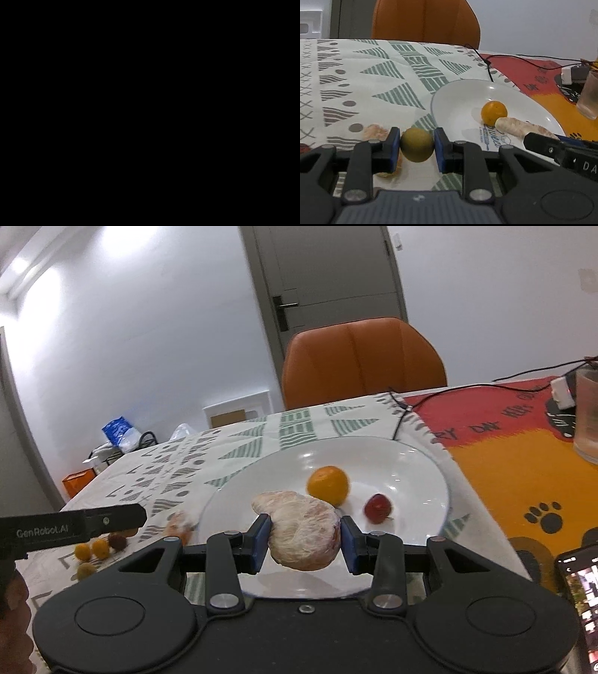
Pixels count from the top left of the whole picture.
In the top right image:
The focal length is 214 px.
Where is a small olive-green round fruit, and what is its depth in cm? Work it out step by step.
Pixel: (416, 144)
Opposite edges: (417, 127), (417, 163)
Size in pixels = 163 − 127 = 36 px
Real size ≈ 2.3 cm
Depth = focal length × real size ÷ size in pixels = 214 × 2.3 ÷ 36 = 13.7 cm
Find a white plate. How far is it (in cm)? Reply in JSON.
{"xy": [458, 97], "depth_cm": 32.2}
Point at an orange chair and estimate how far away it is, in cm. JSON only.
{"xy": [424, 13], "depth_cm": 83.8}
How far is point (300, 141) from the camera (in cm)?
21.5
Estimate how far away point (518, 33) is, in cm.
102.8
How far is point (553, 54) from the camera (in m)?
0.835
